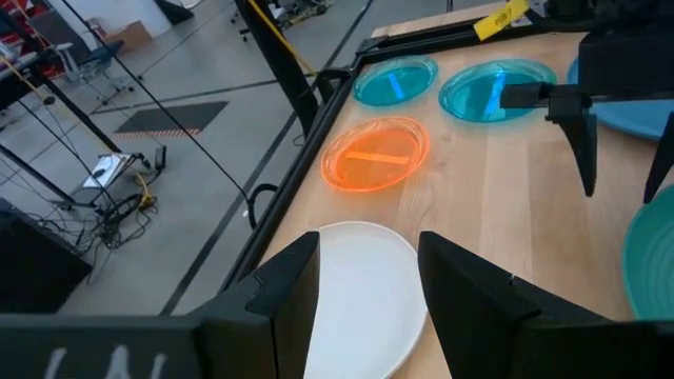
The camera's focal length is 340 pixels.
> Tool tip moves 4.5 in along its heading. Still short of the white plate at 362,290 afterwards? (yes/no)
Yes
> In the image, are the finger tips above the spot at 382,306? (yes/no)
Yes
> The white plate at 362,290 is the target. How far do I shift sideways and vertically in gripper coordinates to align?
Right 0.5 in, down 6.3 in
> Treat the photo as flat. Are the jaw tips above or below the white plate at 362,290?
Above
